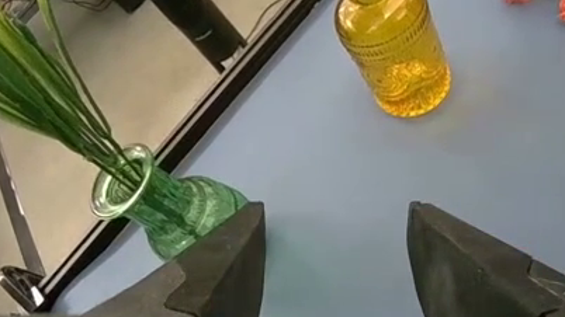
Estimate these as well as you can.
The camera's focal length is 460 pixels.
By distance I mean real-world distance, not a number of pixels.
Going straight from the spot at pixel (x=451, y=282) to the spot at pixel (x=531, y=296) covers 0.020 m.
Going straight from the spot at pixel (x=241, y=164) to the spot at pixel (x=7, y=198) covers 2.212 m.
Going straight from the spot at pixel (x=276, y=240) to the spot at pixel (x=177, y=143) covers 0.157 m.
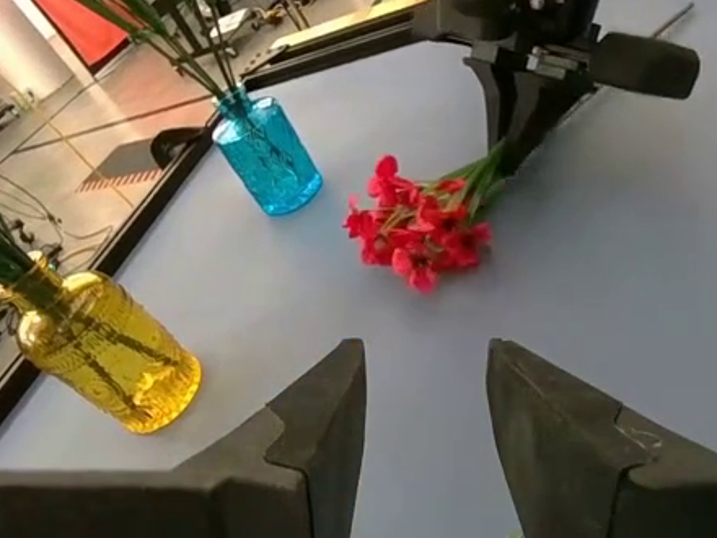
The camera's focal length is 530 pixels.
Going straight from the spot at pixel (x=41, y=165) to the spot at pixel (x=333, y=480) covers 4.637 m.
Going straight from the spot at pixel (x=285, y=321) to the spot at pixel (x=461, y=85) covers 0.286 m.
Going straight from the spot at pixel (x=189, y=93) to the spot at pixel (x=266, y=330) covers 3.723 m.
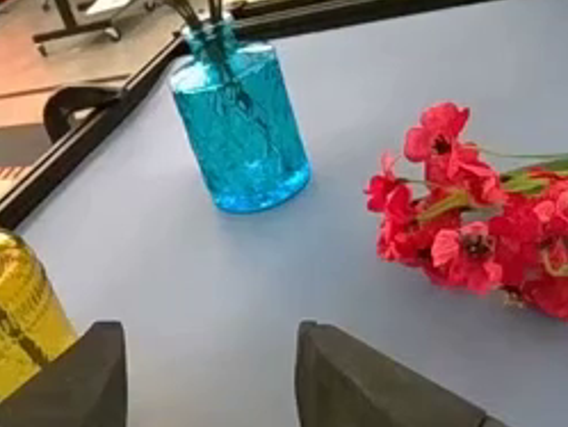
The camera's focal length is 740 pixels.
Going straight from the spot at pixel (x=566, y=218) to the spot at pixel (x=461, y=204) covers 0.051 m.
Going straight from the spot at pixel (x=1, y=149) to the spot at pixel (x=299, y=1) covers 2.699 m.
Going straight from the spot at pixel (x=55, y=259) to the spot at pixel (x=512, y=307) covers 0.269 m.
